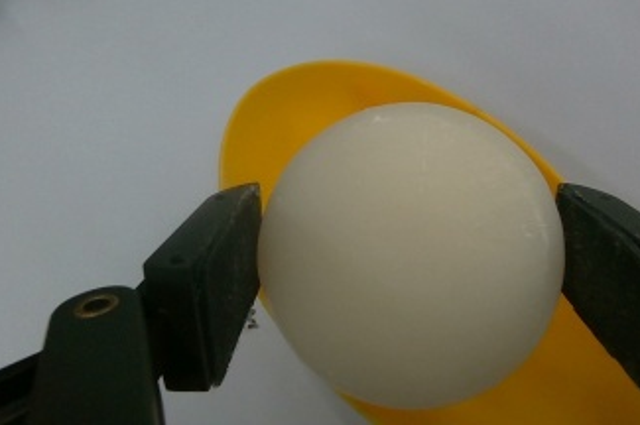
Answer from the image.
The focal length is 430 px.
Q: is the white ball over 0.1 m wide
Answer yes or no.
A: No
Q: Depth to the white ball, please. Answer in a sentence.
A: The distance from the camera to the white ball is 0.078 m.
